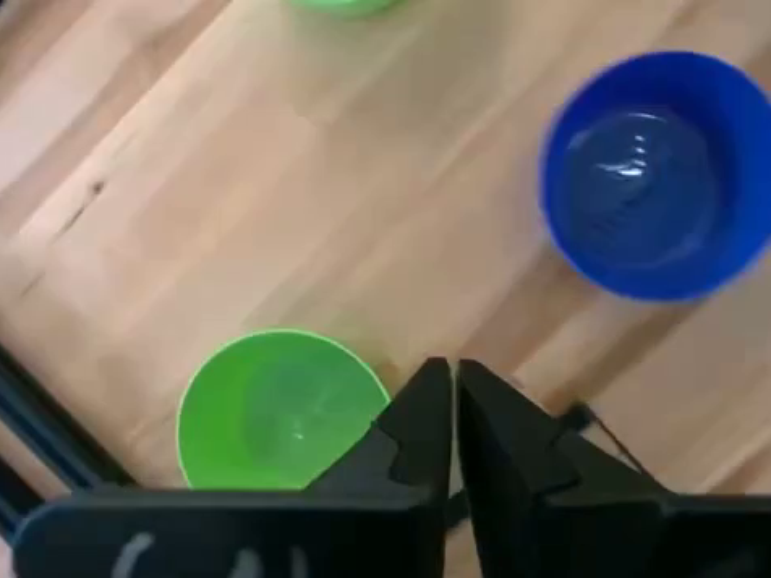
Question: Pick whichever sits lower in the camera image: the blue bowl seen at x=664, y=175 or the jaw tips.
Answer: The jaw tips.

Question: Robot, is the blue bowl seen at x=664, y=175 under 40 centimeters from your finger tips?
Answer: Yes.

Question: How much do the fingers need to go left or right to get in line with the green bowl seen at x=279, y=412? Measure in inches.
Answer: Left: 3.6 inches.

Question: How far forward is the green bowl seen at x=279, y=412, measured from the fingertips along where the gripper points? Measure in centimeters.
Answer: Around 17.6 centimeters.

